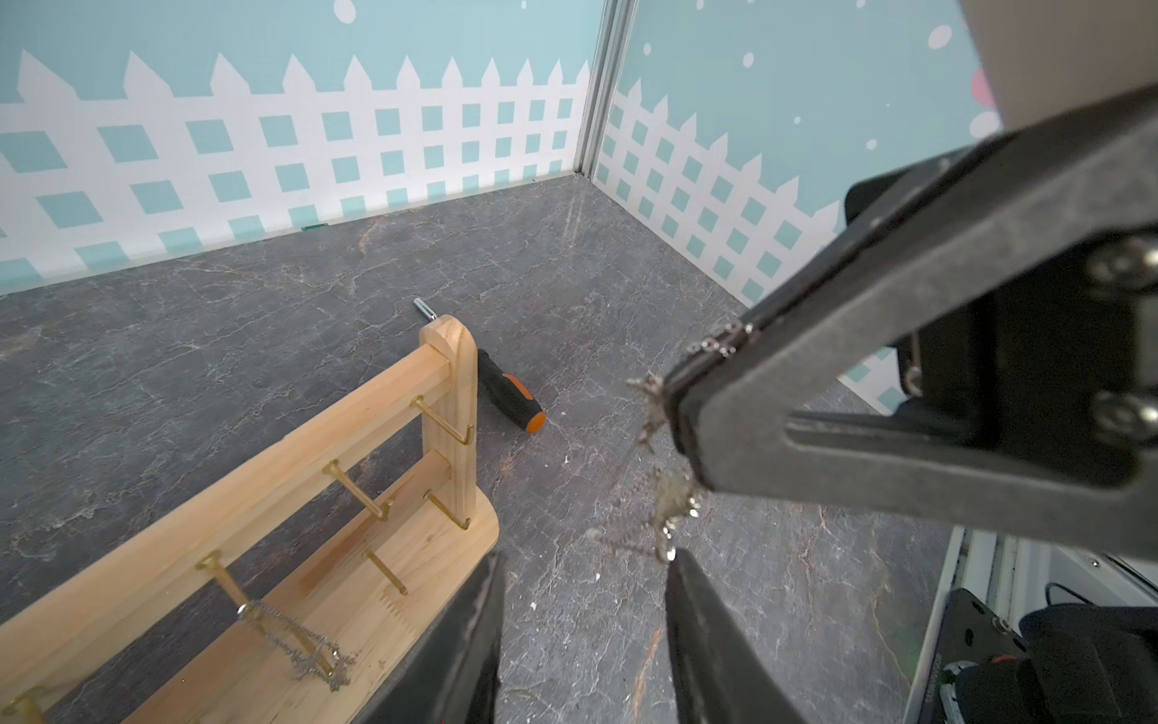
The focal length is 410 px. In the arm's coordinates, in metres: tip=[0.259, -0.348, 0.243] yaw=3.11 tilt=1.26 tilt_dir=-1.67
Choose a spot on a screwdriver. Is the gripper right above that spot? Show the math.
Screwdriver: pixel (512, 398)
Spot straight below the gripper: (510, 708)
Error right in the image: about -0.025 m
Error up in the image: about 0.201 m
Image right, in the arm's axes = (cos(yaw), sin(yaw)) = (cos(3.11), sin(3.11)) = (-1.000, 0.032)
Image up, in the arm's axes = (-sin(yaw), cos(yaw)) = (-0.032, -1.000)
Move = error right * image right + error up * image up = -0.025 * (-1.000, 0.032) + 0.201 * (-0.032, -1.000) = (0.019, -0.202) m
Goal = tip + move = (0.259, -0.348) + (0.019, -0.202) = (0.278, -0.550) m
Length of the move = sqrt(0.019^2 + (-0.202)^2) = 0.203 m
Lined up (within 0.02 m)? 0.203 >= 0.02, so no
